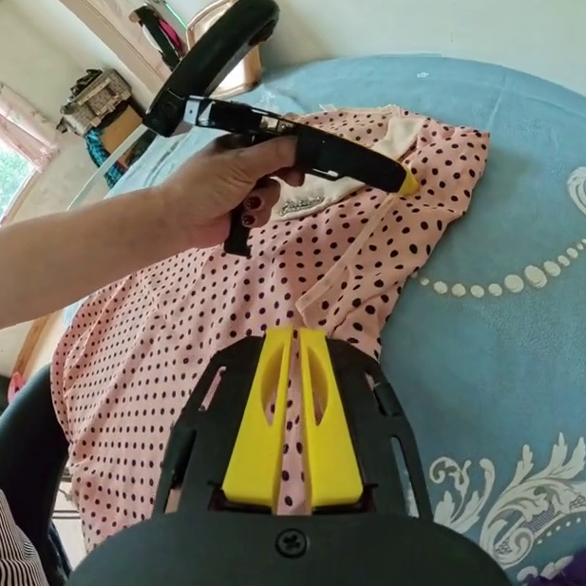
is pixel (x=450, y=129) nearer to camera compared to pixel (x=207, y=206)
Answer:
no
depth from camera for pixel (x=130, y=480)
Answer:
I'd estimate 23.1 centimeters.
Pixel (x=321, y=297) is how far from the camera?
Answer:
Depth: 25.6 centimeters.
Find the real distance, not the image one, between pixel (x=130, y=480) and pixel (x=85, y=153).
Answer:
Just about 370.7 centimeters.
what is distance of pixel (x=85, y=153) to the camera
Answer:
I'd say 241.9 centimeters.
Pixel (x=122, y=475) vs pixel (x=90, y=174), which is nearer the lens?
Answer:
Pretty sure it's pixel (x=122, y=475).
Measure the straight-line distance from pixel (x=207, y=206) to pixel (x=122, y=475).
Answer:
Looks like 32.6 centimeters.
